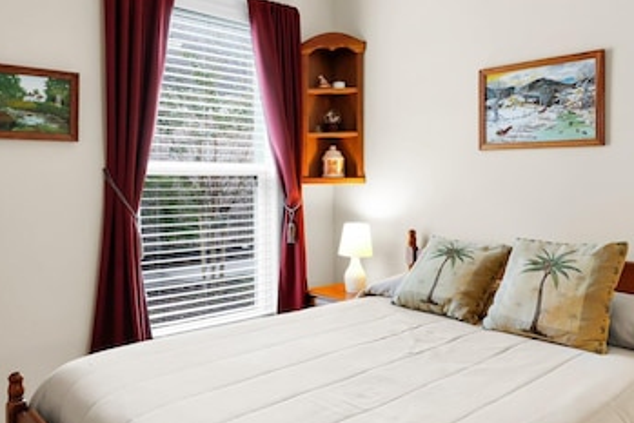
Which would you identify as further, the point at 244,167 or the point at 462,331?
the point at 244,167

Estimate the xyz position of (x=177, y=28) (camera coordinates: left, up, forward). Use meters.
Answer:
(0.80, 1.05, 3.00)

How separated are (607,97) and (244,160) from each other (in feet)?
6.48

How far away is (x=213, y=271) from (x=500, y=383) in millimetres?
1932

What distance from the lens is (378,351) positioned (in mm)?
2062

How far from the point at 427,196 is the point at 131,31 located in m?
1.90

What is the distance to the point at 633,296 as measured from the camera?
7.50ft

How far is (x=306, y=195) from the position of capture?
3709 mm

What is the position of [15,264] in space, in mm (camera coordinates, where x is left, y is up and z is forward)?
(1392, -239, 2469)

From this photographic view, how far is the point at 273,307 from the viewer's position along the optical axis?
140 inches

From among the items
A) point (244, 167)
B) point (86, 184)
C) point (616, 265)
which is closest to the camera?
point (616, 265)

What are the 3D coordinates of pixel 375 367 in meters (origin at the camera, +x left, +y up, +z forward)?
(-0.19, -0.52, 1.89)

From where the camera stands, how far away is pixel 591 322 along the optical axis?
2.11 meters

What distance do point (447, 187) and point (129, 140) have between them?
177cm

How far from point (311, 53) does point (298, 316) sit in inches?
75.0

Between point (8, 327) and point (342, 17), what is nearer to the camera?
point (8, 327)

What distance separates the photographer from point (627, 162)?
249 centimetres

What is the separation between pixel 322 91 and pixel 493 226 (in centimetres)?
139

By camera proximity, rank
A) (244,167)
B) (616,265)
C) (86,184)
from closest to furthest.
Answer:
(616,265) → (86,184) → (244,167)

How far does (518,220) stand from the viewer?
2875 mm

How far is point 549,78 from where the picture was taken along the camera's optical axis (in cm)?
271

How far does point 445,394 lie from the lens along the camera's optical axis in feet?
5.47
